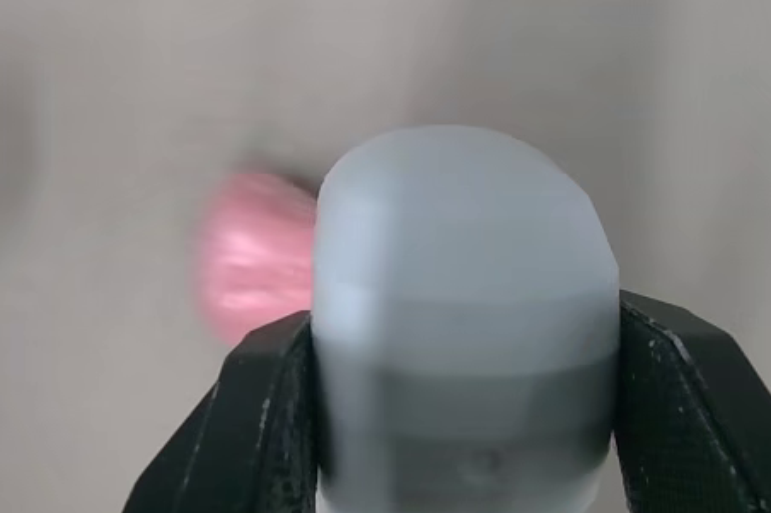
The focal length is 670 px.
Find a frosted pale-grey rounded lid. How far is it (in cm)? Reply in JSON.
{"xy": [463, 360], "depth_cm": 7.7}
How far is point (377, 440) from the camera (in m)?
0.080
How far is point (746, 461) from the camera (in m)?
0.060
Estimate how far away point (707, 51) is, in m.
0.139
